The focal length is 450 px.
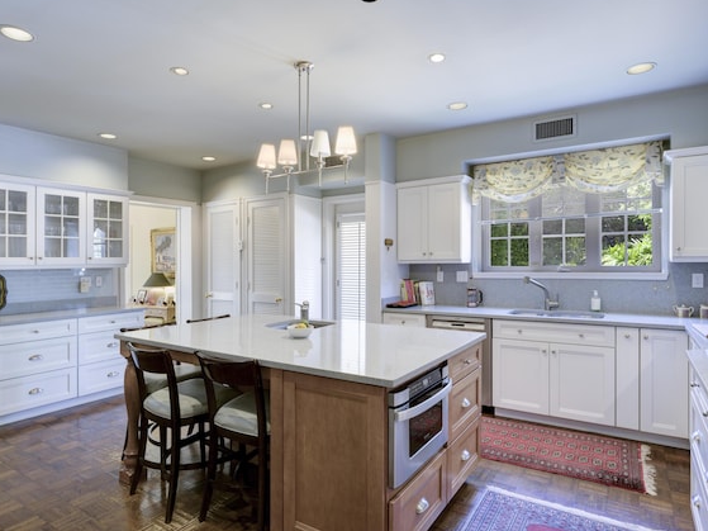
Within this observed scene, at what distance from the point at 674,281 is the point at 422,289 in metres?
2.09

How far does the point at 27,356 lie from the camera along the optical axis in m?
3.85

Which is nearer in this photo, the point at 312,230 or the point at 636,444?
the point at 636,444

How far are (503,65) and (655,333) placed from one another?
7.08ft

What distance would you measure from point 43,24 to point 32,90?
1135mm

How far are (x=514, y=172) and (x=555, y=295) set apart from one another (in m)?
1.20

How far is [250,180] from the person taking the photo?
18.5ft

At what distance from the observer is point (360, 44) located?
2671 mm

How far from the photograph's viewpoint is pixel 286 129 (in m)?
4.32

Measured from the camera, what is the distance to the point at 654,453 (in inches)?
126

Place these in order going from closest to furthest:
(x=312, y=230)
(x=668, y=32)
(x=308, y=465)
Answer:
1. (x=308, y=465)
2. (x=668, y=32)
3. (x=312, y=230)

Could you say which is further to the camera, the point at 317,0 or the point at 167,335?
the point at 167,335

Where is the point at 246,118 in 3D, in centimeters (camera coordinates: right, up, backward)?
(-96, 130, -398)

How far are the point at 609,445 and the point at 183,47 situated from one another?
393 centimetres

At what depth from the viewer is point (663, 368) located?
10.7ft

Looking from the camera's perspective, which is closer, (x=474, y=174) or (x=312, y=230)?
(x=474, y=174)

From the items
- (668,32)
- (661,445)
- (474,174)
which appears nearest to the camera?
(668,32)

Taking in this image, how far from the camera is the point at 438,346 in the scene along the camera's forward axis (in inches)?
95.0

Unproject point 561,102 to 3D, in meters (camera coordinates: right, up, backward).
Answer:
(1.66, 1.31, -3.65)

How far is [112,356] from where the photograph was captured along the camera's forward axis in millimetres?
4487

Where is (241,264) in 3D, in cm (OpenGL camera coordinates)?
(-144, 2, -574)

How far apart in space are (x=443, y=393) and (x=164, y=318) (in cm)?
603

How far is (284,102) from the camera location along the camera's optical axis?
3585 mm
